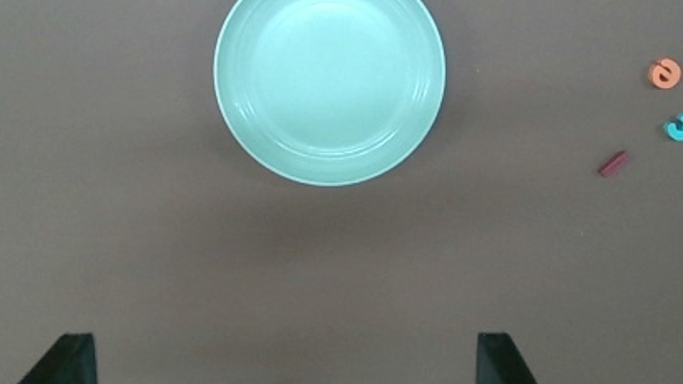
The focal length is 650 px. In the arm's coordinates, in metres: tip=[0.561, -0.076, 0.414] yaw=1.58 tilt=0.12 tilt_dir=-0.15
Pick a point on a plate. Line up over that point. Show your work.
Plate: at (329, 62)
Going straight down, the gripper lands at: (326, 76)
Gap right in the picture ~ 0.003 m
Gap up in the picture ~ 0.013 m
Picture right, in the arm's axes = (cos(yaw), sin(yaw)) = (cos(1.58), sin(1.58)) = (-0.009, 1.000)
Picture up, in the arm's axes = (-sin(yaw), cos(yaw)) = (-1.000, -0.009)
Move = gap right * picture right + gap up * picture up = 0.003 * (-0.009, 1.000) + 0.013 * (-1.000, -0.009) = (-0.013, 0.003) m
New position = tip + move = (0.561, -0.076) + (-0.013, 0.003) = (0.548, -0.073) m
Distance to move = sqrt((-0.013)**2 + 0.003**2) = 0.013 m
Lined up before the move (within 0.02 m)? 0.013 < 0.02, so yes
